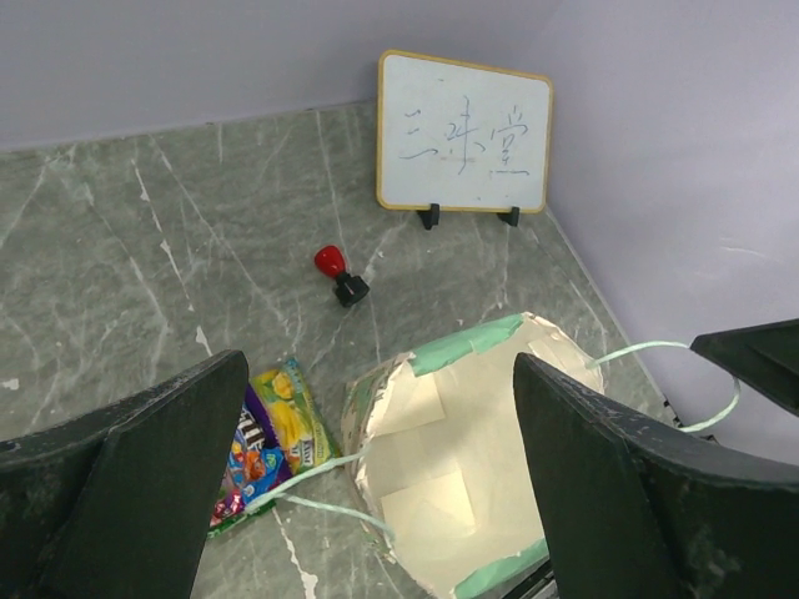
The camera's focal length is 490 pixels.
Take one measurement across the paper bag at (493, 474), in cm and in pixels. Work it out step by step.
True size ≈ 17.3 cm
Opposite edges: (440, 339), (529, 567)
Size in pixels = sqrt((529 - 440)^2 + (567 - 339)^2) = 245 px
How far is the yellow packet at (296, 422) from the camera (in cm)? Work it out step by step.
True size ≈ 11.4 cm
Opposite edges: (272, 370), (316, 465)
Size in pixels = sqrt((316 - 272)^2 + (465 - 370)^2) = 105 px
Distance from the camera = focal length * true size / size in pixels = 490 * 11.4 / 105 = 53.2 cm
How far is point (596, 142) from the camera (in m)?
0.79
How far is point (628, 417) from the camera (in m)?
0.10
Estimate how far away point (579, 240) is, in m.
0.87
